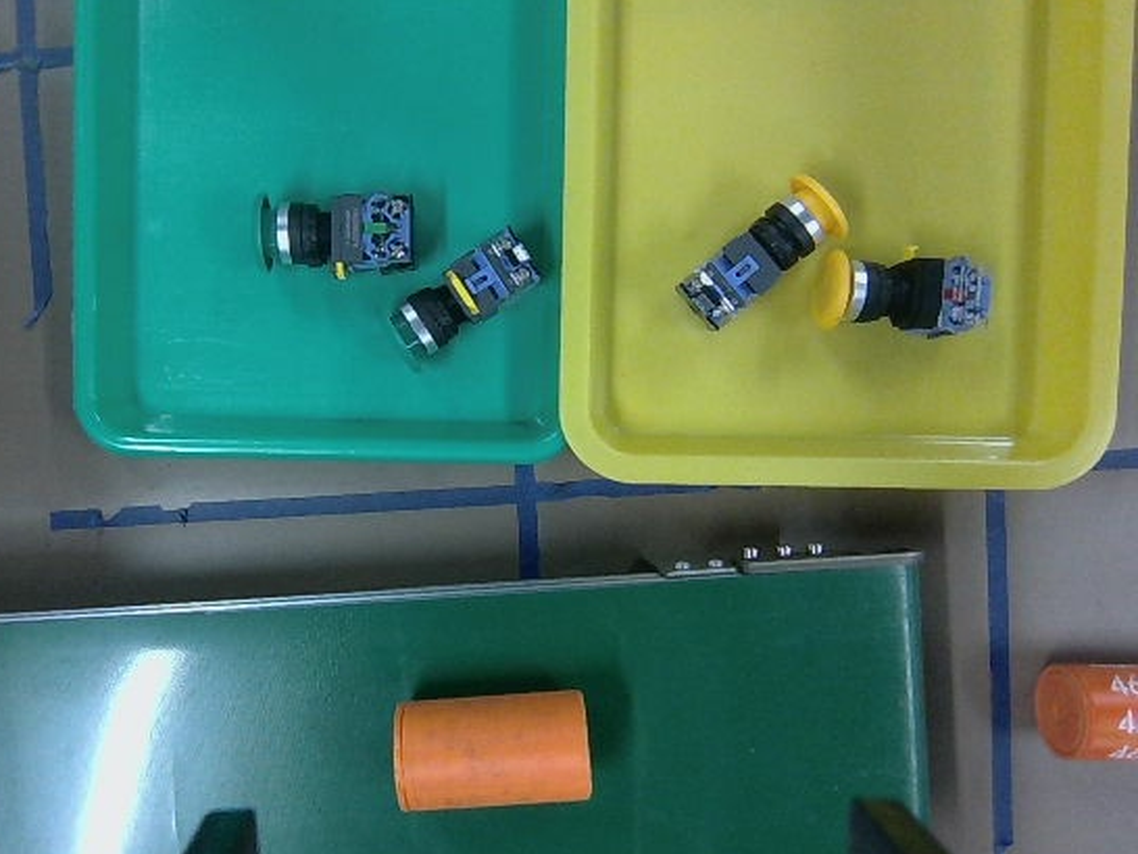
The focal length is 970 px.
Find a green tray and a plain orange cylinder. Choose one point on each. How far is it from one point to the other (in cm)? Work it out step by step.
Green tray: at (228, 92), depth ≈ 49.2 cm
Plain orange cylinder: at (482, 748), depth ≈ 41.0 cm
Difference across the image ≈ 33.6 cm
Depth difference = 49.2 − 41.0 = 8.2 cm
Total distance = √(difference across the image² + depth difference²) = √(33.6² + 8.2²) = 34.6 cm
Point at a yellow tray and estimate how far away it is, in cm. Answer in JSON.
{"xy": [959, 107], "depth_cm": 48.0}
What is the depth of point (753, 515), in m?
0.495
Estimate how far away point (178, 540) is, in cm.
50.7
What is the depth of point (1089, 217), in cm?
45.7
